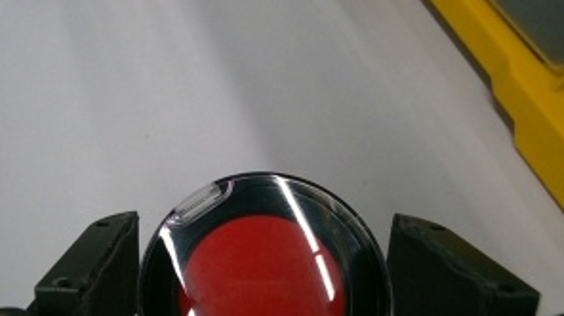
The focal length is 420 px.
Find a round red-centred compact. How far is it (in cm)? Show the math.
Location: (265, 290)
Edge pixels: (140, 301), (389, 301)
Size in pixels = 389 − 140 = 249 px
True size ≈ 5.0 cm
Depth = focal length × true size ÷ size in pixels = 420 × 5.0 ÷ 249 = 8.4 cm
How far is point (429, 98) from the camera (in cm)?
20.6
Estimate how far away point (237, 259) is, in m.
0.086
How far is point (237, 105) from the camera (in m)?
0.206
